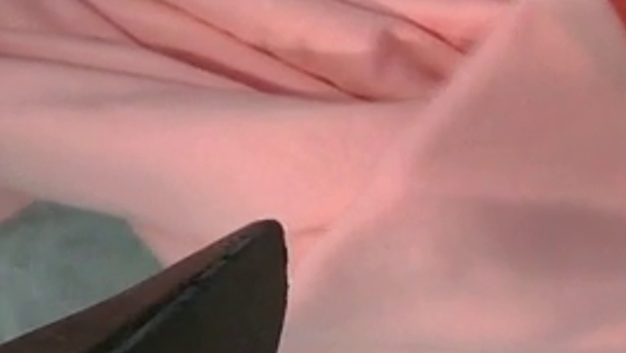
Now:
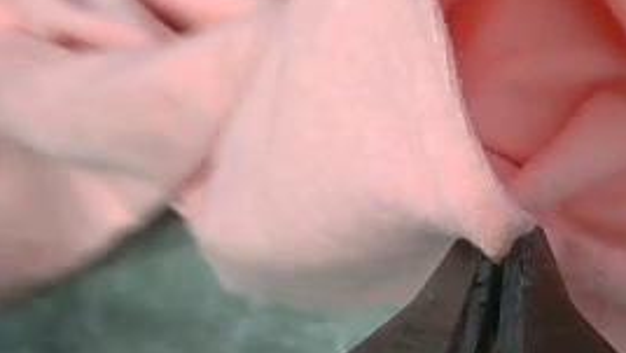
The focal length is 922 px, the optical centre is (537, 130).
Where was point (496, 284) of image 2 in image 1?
on the gripper
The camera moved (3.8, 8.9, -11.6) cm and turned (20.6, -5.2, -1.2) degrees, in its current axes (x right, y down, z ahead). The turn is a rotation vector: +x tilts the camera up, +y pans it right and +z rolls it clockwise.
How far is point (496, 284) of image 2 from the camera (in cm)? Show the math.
Match in image 1: it moves with the camera, so can't triangulate
Depth by eye ≈ 11.5 cm
